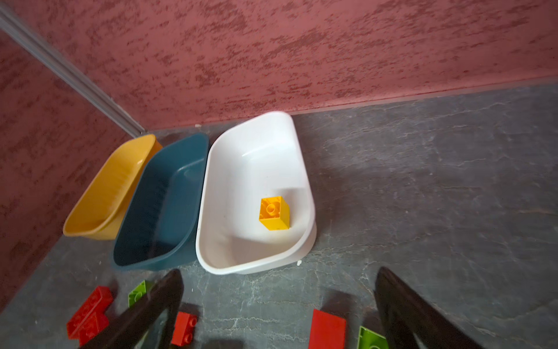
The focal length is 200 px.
How far across, left or right, is the red lego @ x=328, y=325 from the jaws in cm? Use signs: + is right.
=> +5
What distance is the red lego @ x=328, y=325 from the camera at in cm?
=> 19
